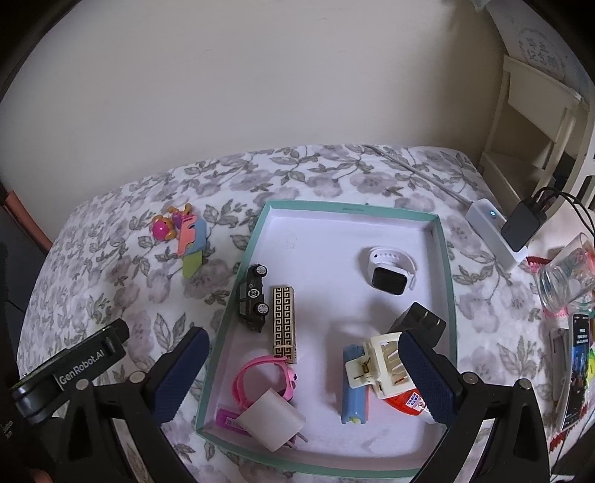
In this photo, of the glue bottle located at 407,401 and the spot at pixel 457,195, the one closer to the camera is the glue bottle located at 407,401.
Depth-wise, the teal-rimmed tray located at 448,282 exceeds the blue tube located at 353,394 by 5.8 cm.
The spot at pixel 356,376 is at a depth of 15.6 cm.
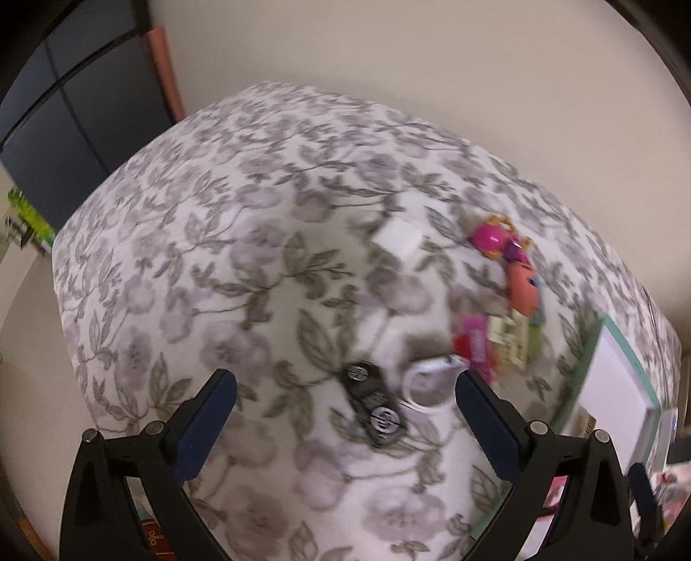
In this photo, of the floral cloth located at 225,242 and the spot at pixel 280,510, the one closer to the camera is the spot at pixel 280,510.
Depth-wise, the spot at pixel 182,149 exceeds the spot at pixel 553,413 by 19.3 cm.
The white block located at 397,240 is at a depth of 24.9 cm.
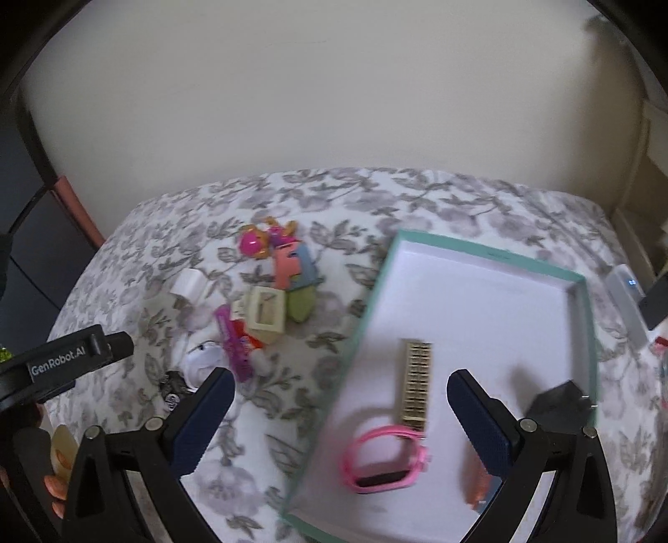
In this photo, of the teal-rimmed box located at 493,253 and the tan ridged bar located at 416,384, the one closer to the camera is the tan ridged bar.
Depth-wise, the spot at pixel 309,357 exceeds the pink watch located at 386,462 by 7.0 cm.
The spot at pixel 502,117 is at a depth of 28.4 cm.
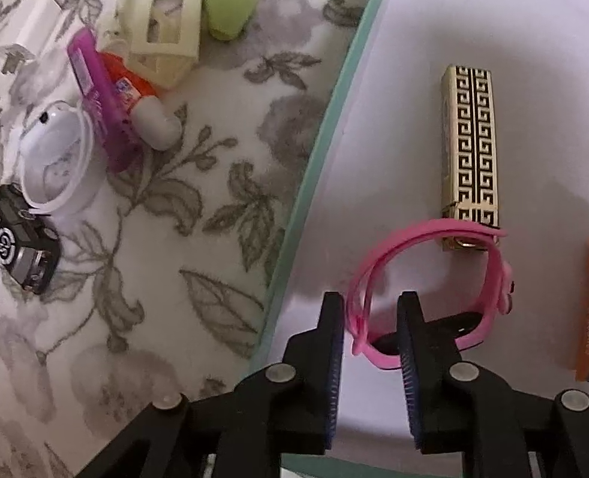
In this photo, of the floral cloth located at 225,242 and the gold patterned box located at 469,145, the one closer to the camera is the gold patterned box.
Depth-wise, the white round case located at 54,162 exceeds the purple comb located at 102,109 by 3.2 cm.
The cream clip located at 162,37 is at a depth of 14.9 cm.
